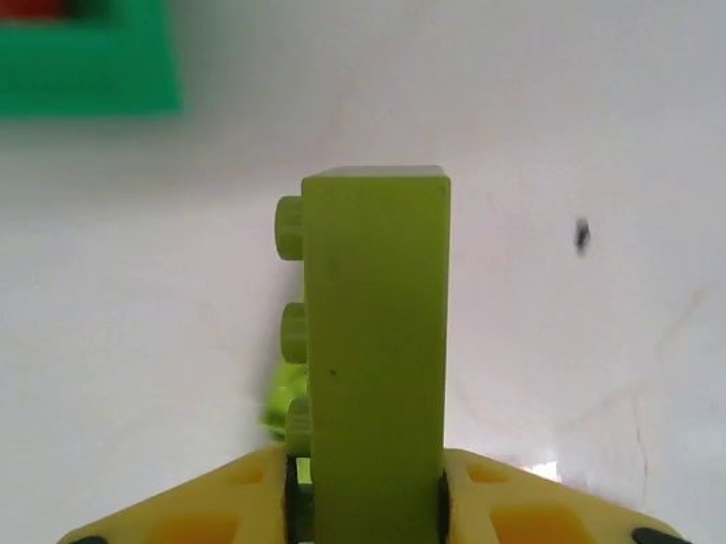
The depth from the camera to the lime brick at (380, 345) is 7.0cm.
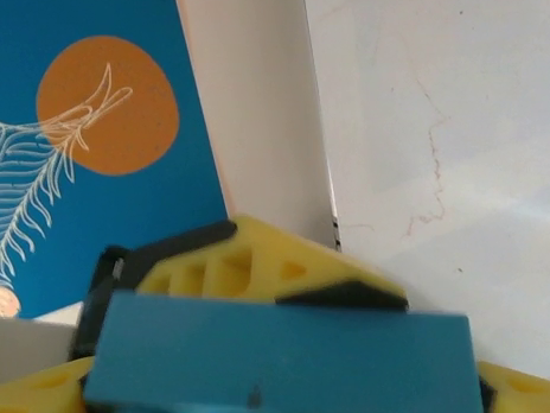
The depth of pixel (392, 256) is 54.4cm.
